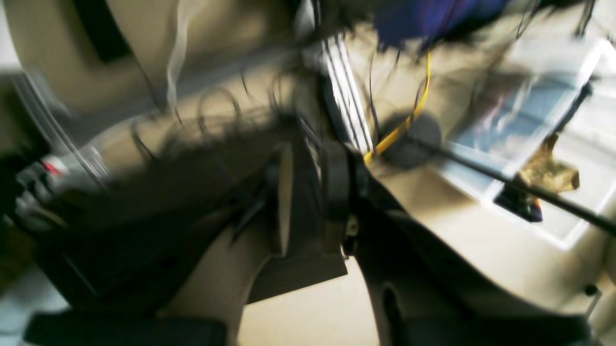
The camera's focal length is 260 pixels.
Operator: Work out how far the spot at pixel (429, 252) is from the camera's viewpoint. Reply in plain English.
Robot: Around 63 millimetres.
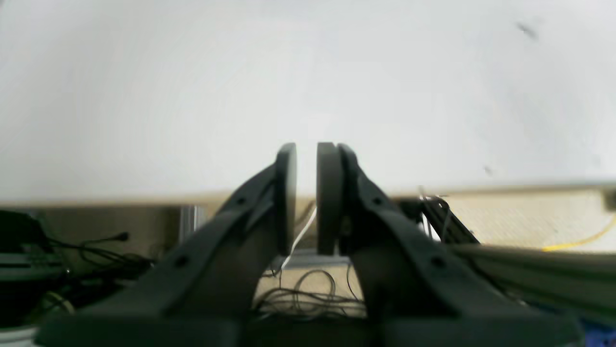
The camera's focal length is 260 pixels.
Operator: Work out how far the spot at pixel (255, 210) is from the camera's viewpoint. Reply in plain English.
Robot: Around 84 millimetres.
